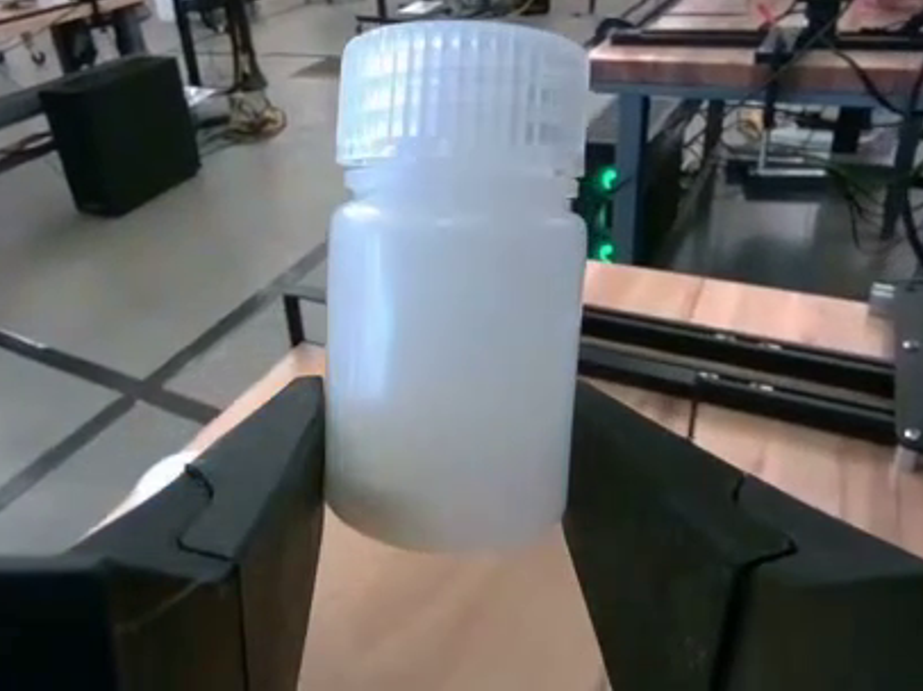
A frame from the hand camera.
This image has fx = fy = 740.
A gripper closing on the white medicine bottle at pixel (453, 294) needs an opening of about 32 mm.
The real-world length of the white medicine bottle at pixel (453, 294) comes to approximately 65 mm.
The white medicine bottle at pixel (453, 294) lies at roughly 88 mm from the camera.
